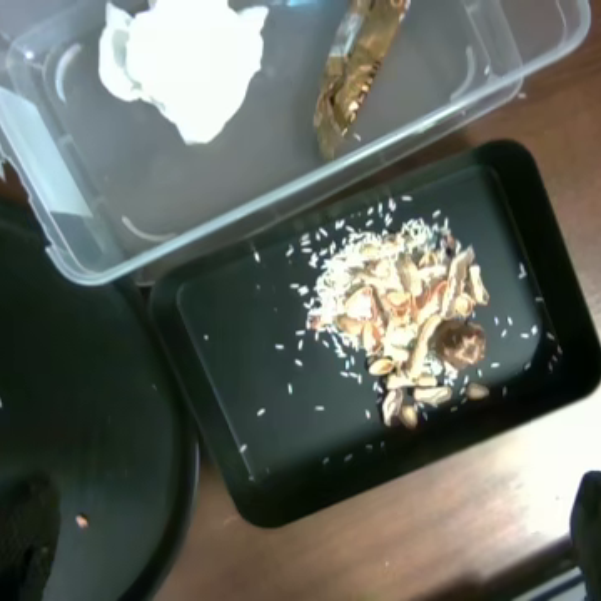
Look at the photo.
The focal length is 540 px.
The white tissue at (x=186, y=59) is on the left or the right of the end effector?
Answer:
Left.
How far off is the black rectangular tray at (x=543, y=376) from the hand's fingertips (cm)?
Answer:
35.4 cm.
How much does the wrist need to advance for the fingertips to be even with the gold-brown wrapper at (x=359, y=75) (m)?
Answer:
0.313 m.
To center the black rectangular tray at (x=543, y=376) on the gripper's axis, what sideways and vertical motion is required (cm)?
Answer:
Right 17.0 cm, then down 14.8 cm.
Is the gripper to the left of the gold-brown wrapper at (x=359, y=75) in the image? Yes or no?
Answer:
Yes.
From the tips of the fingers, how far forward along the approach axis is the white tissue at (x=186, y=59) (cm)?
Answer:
27.5 cm.
